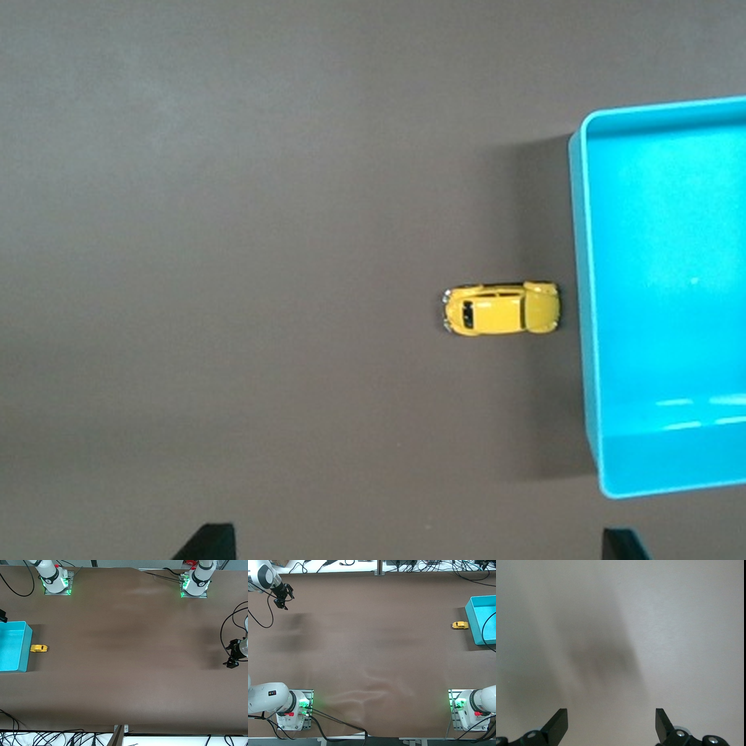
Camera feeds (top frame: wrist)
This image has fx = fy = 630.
Q: how far is the car at [499, 309] in front of gripper along the direction its pointing
A: about 15.8 in
Q: Up-down offset from the TCP line to the car at [499, 309], per the wrist camera?
A: up: 0.8 in
Q: Is the car at [499, 309] on the left or right of the gripper as seen in the photo?
A: right
